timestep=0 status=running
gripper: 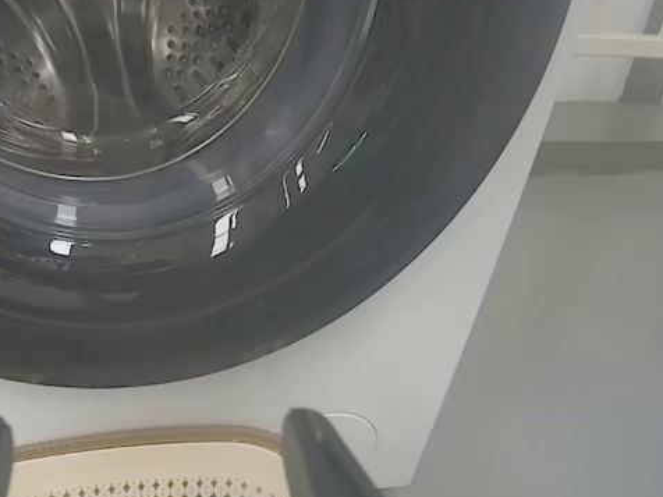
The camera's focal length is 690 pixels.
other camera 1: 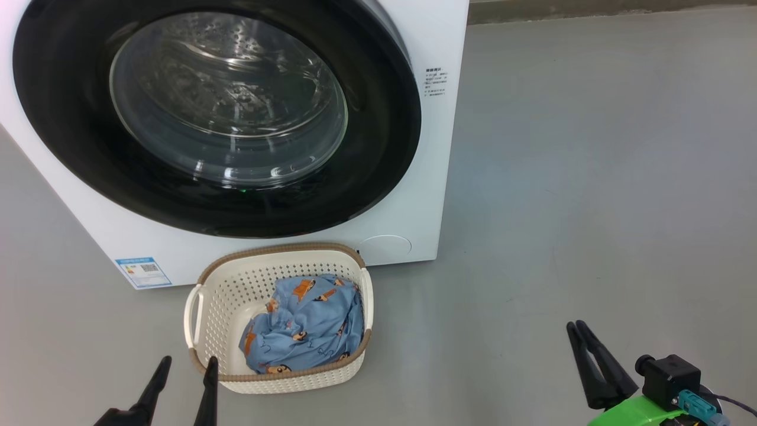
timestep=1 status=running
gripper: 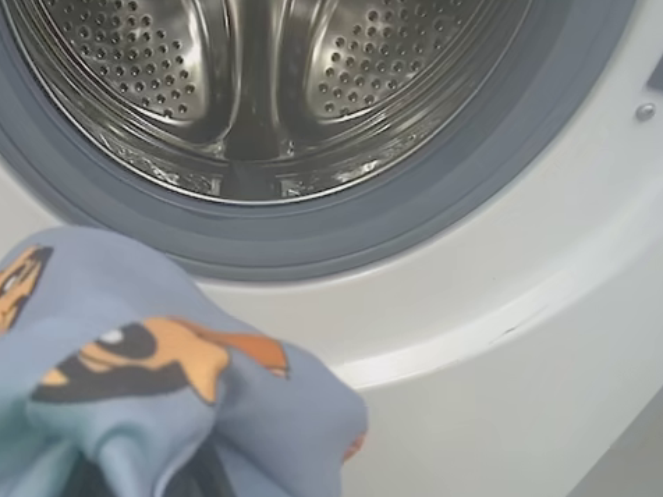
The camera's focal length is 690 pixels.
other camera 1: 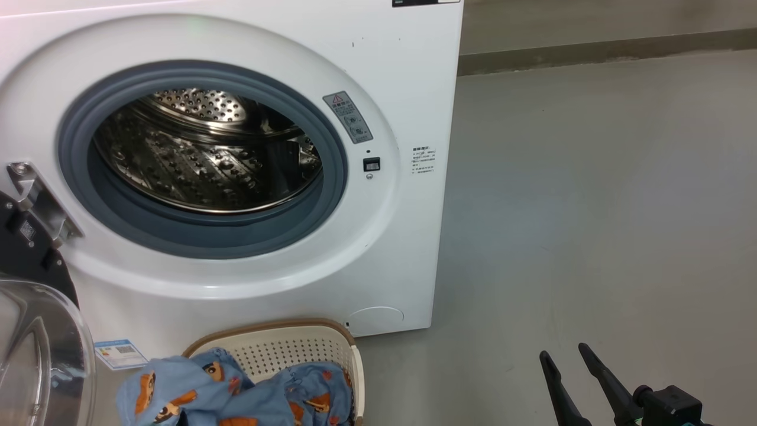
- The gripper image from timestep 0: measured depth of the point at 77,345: 40.8 centimetres
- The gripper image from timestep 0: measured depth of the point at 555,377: 86.8 centimetres
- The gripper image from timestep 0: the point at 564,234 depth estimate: 121.2 centimetres
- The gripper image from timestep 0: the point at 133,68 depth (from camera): 42.5 centimetres
